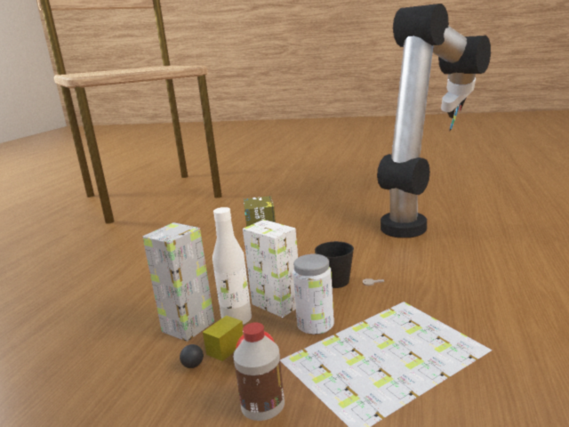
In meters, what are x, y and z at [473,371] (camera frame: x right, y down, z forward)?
(0.304, 0.254, 0.742)

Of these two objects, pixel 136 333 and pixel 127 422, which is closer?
pixel 127 422

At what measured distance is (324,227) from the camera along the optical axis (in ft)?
4.55

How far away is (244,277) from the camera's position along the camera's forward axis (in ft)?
3.01

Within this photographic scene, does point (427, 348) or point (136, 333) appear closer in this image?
point (427, 348)

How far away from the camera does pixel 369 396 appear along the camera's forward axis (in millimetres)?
715

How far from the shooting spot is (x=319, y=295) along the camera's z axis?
0.85 meters

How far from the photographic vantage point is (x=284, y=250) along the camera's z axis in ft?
3.00

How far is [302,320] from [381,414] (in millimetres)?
244

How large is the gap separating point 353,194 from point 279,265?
0.80 metres

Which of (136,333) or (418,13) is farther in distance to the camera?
(418,13)

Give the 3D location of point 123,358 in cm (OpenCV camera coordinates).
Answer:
(-28.9, 26.2, 87.1)

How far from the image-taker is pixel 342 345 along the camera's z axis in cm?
84.1

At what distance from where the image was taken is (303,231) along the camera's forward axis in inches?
53.83

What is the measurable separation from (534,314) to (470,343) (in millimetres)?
167

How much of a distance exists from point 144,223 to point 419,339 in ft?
3.32

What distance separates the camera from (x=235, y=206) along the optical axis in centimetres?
163.6
